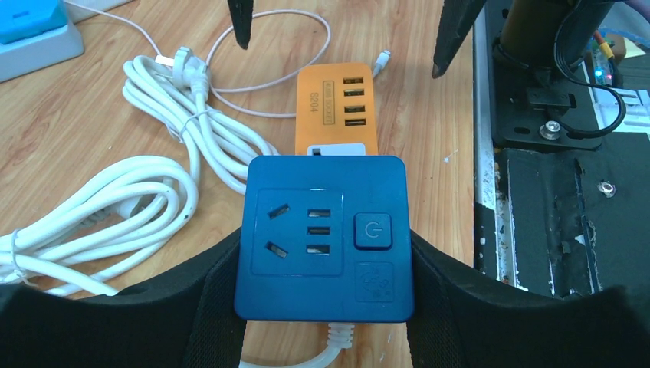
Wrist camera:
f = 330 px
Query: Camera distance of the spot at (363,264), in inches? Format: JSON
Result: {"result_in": 4.3}
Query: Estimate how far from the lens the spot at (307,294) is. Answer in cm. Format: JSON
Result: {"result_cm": 10.7}
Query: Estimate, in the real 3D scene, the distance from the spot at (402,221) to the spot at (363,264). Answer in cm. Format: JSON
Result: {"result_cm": 2.0}
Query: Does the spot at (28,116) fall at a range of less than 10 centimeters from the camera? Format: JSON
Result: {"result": false}
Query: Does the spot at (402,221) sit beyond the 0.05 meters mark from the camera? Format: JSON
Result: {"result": true}
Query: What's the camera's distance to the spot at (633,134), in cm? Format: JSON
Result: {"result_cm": 23.3}
